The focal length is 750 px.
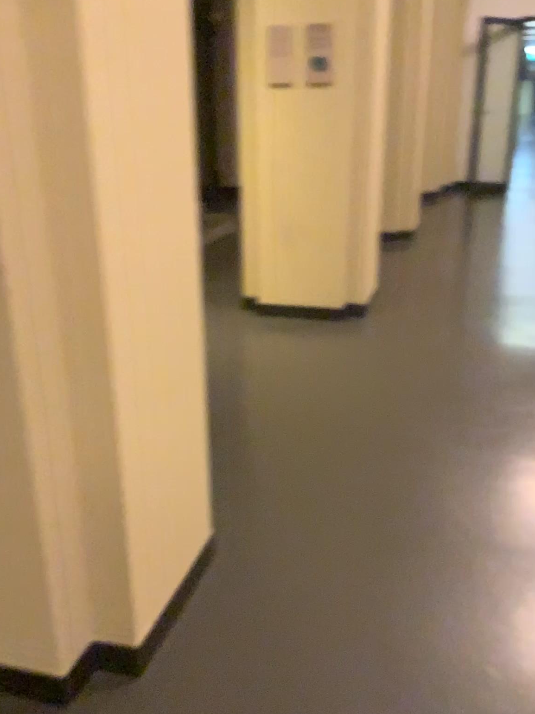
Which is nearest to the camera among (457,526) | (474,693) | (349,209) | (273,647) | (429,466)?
(474,693)

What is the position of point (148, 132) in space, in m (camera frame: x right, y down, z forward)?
(-0.29, -0.54, 1.83)

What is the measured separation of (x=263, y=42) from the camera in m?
4.33

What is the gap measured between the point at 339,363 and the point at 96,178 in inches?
104

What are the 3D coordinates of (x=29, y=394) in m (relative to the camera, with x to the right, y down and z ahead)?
(-0.50, 0.08, 1.60)

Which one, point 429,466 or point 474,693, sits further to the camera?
point 429,466

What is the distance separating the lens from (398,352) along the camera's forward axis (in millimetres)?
4209

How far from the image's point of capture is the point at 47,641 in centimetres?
178

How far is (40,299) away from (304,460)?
5.49 feet

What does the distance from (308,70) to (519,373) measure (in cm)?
209

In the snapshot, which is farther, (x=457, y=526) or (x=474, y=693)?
(x=457, y=526)

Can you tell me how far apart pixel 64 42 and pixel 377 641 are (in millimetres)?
1619

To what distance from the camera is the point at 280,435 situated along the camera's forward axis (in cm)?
321

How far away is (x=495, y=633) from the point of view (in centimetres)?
202

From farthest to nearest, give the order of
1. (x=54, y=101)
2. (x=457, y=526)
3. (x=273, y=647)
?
1. (x=457, y=526)
2. (x=273, y=647)
3. (x=54, y=101)

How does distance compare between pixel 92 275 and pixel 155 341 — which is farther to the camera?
pixel 155 341

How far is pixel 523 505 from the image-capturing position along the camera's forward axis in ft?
8.70

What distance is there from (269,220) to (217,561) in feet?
8.95

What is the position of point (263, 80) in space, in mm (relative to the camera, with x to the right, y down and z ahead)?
(-25, -1588, 4375)

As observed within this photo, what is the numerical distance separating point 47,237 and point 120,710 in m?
1.12

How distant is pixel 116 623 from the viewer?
1.86 m

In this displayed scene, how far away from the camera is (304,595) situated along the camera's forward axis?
2187 mm

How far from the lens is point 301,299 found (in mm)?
4762
